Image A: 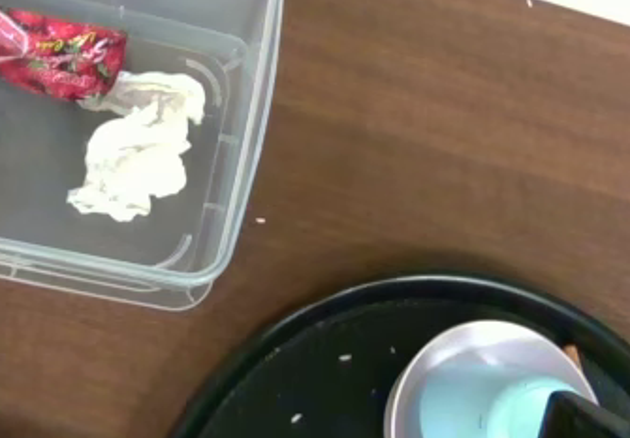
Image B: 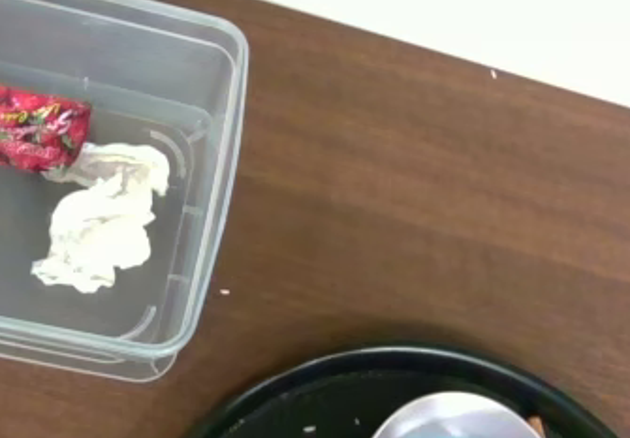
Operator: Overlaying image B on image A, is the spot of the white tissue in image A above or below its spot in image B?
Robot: Above.
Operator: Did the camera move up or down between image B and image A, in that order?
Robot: Down.
